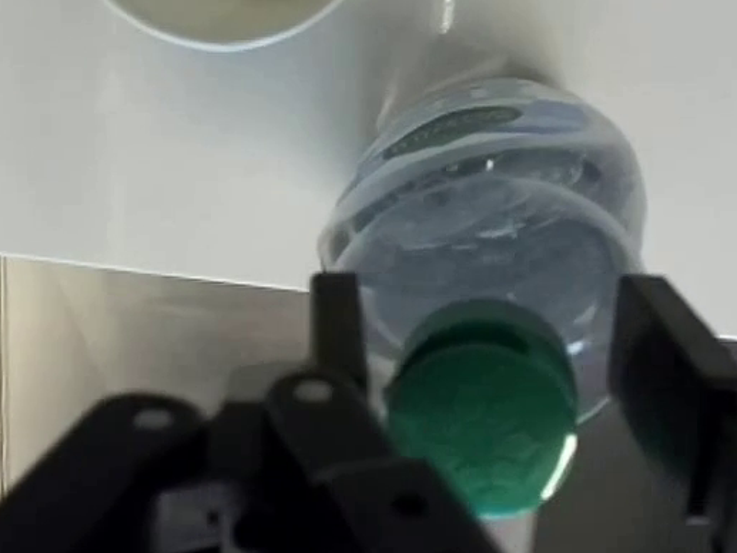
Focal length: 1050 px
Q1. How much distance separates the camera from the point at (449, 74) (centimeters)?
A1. 37.1cm

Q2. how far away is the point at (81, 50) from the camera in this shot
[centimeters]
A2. 37.9cm

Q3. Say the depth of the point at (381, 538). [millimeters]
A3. 92mm

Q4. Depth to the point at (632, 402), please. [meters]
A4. 0.169m

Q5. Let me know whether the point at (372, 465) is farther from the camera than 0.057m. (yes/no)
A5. yes

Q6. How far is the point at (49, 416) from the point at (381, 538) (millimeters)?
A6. 571mm

